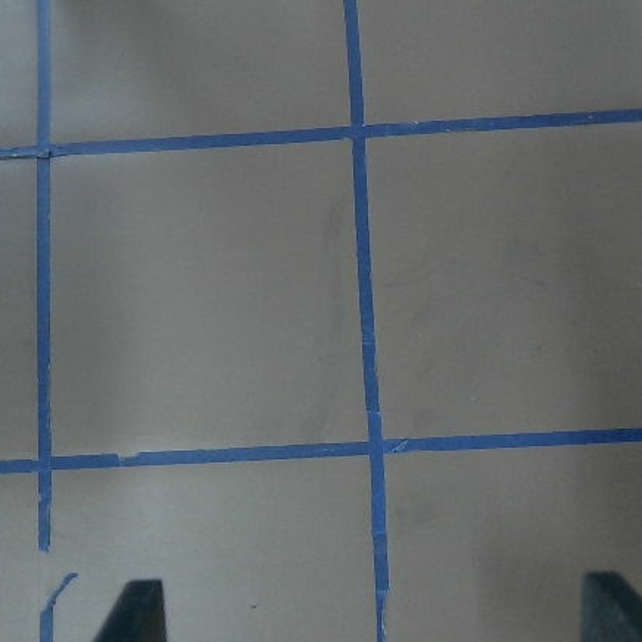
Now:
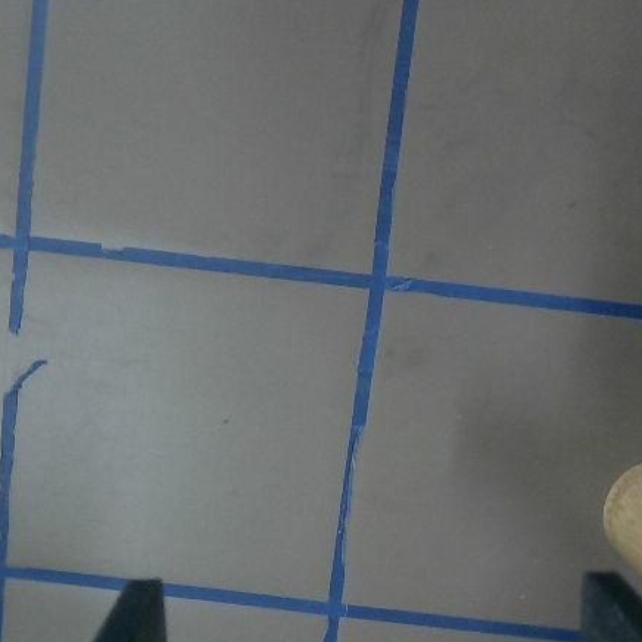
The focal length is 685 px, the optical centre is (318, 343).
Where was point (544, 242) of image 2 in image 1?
[521, 386]
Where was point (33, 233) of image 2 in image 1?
[54, 454]
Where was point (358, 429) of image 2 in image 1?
[383, 593]
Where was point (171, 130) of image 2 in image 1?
[168, 342]
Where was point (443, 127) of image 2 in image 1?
[409, 300]
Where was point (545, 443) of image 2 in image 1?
[566, 578]
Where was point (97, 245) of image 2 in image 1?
[114, 455]
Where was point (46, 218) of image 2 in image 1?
[64, 438]
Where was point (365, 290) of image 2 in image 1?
[366, 457]
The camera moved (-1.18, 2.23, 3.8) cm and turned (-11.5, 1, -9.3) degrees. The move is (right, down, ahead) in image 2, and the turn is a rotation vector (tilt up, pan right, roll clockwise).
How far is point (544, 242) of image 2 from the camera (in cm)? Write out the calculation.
In image 1: (521, 386)
Lens distortion: small
Without the rotation = (521, 386) rotated by (11.5, -1, 9.3) degrees = (510, 280)
Disparity in y = 280 - 242 = 38 px
Pixels from centre = 280 - 343 = -63 px
Depth = (focal length · move down - pixels from centre · move ahead) / disparity = (685 · 2.23 - (-63) · 3.8) / 38 = (1527.55 - (-239.4)) / 38 = 1766.95 / 38 = 46.5 cm
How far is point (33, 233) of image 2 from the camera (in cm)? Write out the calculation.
In image 1: (54, 454)
Lens distortion: small
Without the rotation = (54, 454) rotated by (11.5, -1, 9.3) degrees = (38, 271)
Disparity in y = 271 - 233 = 38 px
Pixels from centre = 271 - 343 = -72 px
Depth = (focal length · move down - pixels from centre · move ahead) / disparity = (685 · 2.23 - (-72) · 3.8) / 38 = (1527.55 - (-273.6)) / 38 = 1801.15 / 38 = 47.4 cm
